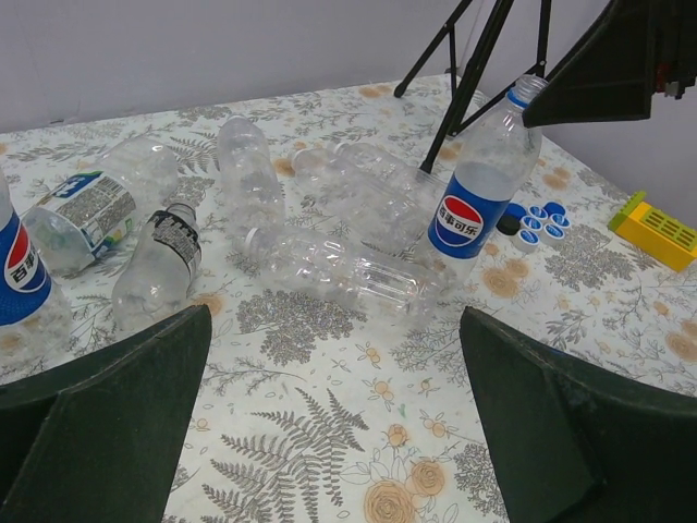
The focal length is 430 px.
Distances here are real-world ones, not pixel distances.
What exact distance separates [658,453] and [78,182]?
0.456 metres

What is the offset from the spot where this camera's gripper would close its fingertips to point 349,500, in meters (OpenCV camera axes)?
(0.008, 0.160, 0.171)

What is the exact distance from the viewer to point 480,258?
52.9 centimetres

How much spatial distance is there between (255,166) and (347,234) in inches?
5.52

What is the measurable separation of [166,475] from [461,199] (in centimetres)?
33.2

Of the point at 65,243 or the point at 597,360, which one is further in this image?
the point at 597,360

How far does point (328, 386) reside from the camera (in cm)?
38.0

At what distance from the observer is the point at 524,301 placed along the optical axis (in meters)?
0.493

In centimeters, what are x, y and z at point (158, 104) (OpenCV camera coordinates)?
(-26.7, -23.7, 62.4)

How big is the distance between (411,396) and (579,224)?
405mm

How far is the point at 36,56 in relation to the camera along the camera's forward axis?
503 millimetres

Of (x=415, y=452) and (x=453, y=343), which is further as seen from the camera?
(x=453, y=343)

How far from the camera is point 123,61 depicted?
560 mm

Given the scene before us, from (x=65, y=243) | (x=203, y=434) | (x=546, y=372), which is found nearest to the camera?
(x=546, y=372)

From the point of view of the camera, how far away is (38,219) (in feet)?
1.191

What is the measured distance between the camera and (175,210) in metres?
0.429

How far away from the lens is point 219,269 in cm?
44.5

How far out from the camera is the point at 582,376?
0.086 m

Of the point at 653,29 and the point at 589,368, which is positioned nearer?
the point at 589,368

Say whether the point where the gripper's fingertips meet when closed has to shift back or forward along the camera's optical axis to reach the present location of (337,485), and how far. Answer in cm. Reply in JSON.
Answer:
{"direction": "forward", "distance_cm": 17.7}

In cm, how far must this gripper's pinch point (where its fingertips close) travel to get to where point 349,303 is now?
29.7

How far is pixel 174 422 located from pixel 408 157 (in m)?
0.593

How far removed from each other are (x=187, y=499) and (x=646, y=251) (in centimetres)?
64.5

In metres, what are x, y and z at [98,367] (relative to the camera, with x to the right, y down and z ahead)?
(-0.052, 0.022, 0.091)

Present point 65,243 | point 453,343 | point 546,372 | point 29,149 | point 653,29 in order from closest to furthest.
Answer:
point 546,372 → point 653,29 → point 65,243 → point 453,343 → point 29,149

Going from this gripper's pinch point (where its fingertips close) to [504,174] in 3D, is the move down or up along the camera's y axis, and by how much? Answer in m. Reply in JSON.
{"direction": "up", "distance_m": 0.093}

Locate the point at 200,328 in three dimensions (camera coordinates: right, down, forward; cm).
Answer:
(-4.6, 2.1, 14.2)
